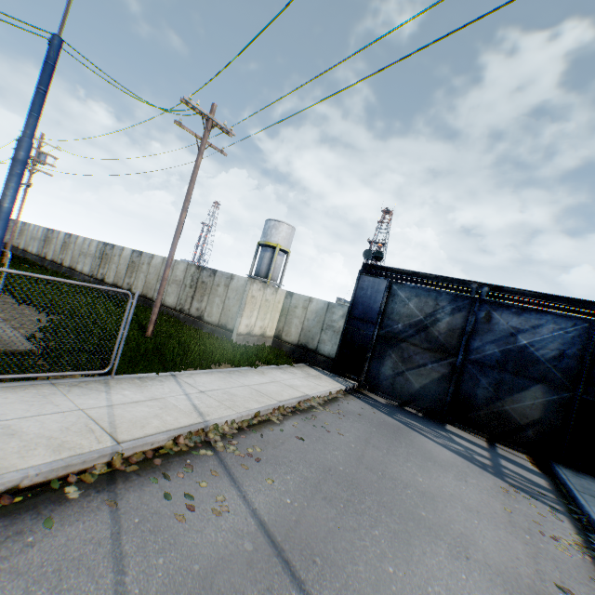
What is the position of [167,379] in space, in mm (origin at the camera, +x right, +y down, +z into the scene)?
(-3590, 2277, 8234)

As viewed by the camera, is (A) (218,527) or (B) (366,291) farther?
(B) (366,291)

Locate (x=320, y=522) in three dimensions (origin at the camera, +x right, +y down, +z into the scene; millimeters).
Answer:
(355, 3511, 4633)

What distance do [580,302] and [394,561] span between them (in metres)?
12.6

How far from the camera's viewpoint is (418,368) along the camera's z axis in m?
13.7

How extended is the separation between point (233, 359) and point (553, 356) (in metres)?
12.6

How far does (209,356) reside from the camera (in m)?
11.9

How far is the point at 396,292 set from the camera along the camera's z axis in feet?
48.6

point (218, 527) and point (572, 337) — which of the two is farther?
point (572, 337)

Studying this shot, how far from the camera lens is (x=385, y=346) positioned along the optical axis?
14.7 meters

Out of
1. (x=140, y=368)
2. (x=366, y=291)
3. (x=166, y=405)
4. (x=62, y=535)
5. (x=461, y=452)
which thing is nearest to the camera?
(x=62, y=535)

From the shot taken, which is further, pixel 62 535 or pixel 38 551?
pixel 62 535

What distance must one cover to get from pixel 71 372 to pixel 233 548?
17.2 ft

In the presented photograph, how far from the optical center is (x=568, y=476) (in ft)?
31.7

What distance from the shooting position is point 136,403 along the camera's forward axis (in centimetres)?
635

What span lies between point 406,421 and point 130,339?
427 inches

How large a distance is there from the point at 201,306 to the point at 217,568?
14209 mm

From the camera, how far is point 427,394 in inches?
528

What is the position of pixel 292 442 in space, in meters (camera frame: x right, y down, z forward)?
(-0.12, 3.43, 7.02)

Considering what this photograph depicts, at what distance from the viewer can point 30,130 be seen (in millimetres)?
7340

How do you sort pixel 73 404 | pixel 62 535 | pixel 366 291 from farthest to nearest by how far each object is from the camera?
1. pixel 366 291
2. pixel 73 404
3. pixel 62 535

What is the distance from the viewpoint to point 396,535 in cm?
485

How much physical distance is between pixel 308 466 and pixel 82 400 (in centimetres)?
473
